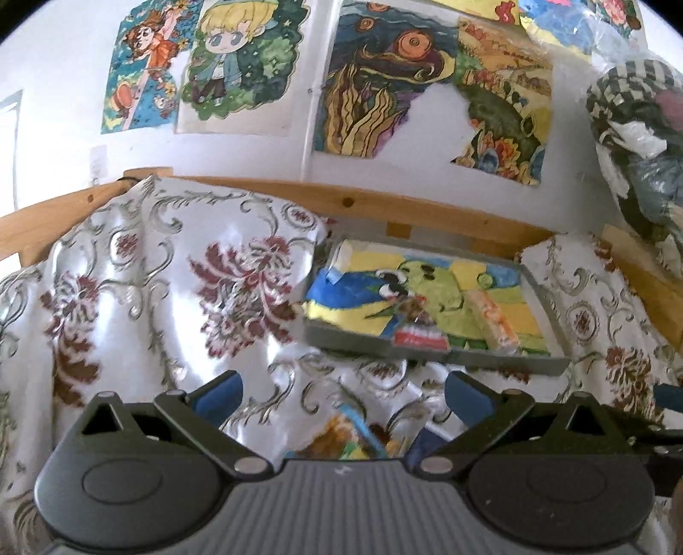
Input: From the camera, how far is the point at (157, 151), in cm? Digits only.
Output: 56.8
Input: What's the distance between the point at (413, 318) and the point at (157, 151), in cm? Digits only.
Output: 64.6
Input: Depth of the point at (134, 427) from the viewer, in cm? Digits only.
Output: 6.4
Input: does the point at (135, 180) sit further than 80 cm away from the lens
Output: No.
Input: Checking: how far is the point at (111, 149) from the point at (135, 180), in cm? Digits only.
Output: 22.0
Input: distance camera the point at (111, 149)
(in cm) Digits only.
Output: 55.4
